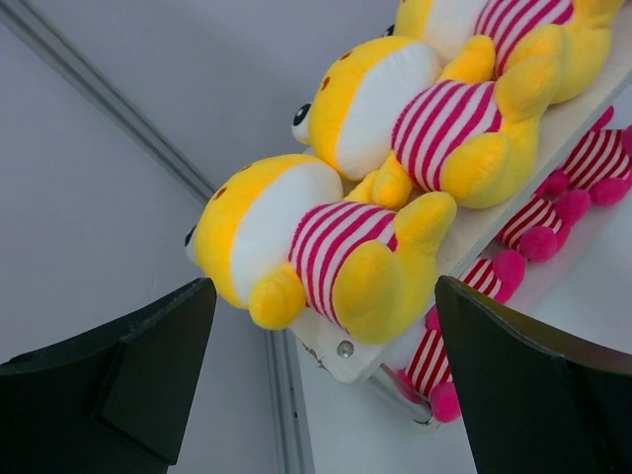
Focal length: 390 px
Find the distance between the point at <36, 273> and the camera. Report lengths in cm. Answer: 36.2 centimetres
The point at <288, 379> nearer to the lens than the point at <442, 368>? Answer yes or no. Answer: No
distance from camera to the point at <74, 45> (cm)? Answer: 50.6 centimetres
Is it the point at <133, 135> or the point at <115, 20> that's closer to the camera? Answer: The point at <115, 20>
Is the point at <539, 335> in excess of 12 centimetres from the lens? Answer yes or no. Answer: No
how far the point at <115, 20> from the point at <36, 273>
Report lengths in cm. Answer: 34.1 centimetres
